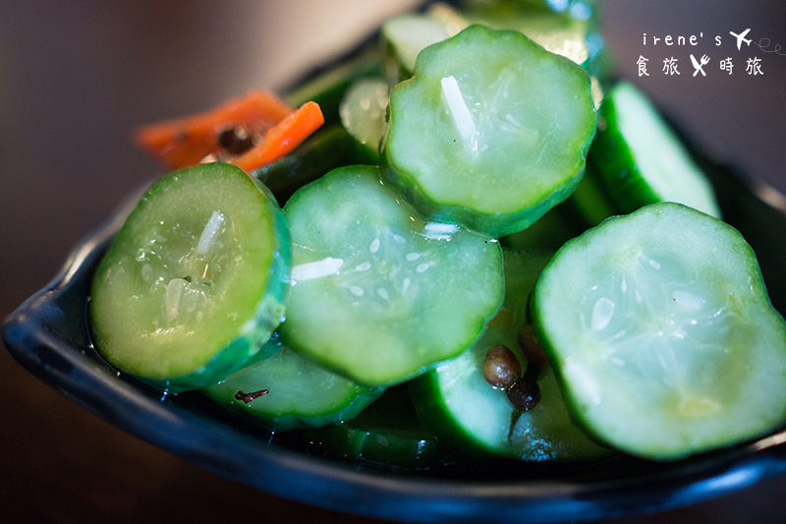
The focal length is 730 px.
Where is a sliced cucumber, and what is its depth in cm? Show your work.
Pixel: (193, 279)
Edges: (138, 376), (250, 177)
Size in pixels = √((250 - 138)² + (376 - 177)²) = 228 px
True size ≈ 2.7 cm
Distance = focal length × true size / size in pixels = 730 × 2.7 / 228 = 8.6 cm
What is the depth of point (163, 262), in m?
0.090
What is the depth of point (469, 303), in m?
0.086
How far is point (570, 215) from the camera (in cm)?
10.5
